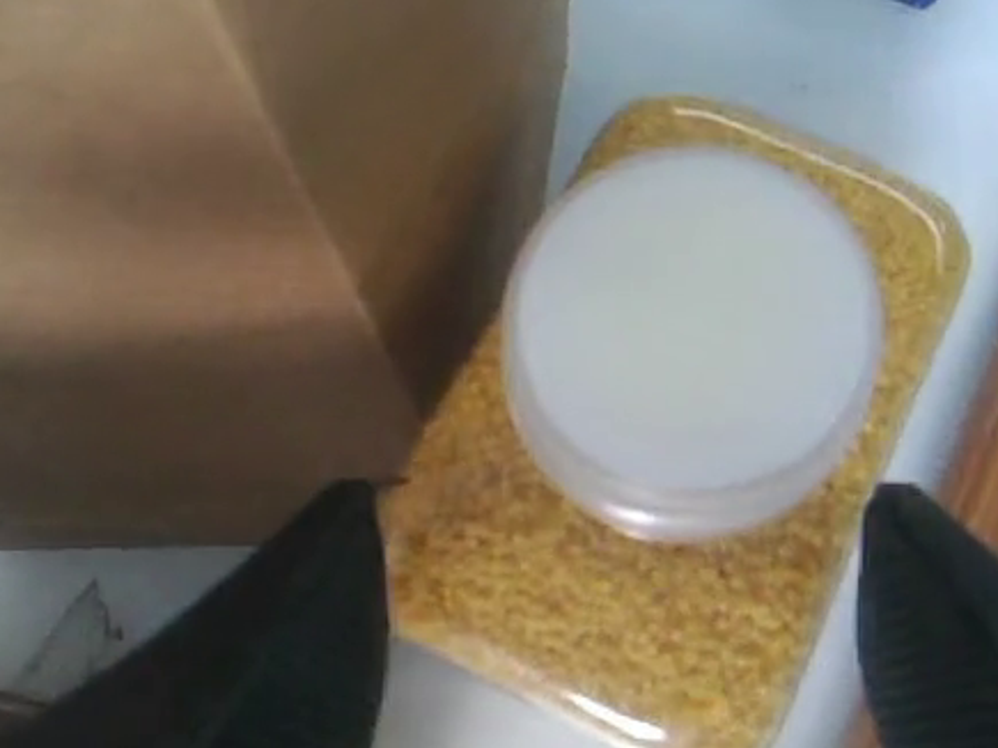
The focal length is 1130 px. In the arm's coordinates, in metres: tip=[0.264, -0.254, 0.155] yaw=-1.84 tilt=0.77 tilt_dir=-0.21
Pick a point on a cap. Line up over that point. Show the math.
Cap: pixel (696, 338)
Spot straight below the gripper: (631, 573)
Offset right in the picture ≈ 0.007 m
Offset up in the picture ≈ 0.022 m
Picture right, in the arm's axes = (cos(yaw), sin(yaw)) = (cos(-1.84), sin(-1.84)) = (-0.266, -0.964)
Picture up, in the arm's axes = (-sin(yaw), cos(yaw)) = (0.964, -0.266)
Move = offset right × picture right + offset up × picture up = 0.007 × (-0.266, -0.964) + 0.022 × (0.964, -0.266) = (0.019, -0.013) m
New position = tip + move = (0.264, -0.254) + (0.019, -0.013) = (0.283, -0.267) m
Length of the move = √(0.019² + (-0.013)²) = 0.023 m
Lined up to begin with (within 0.02 m)? 0.023 ≥ 0.02, so no
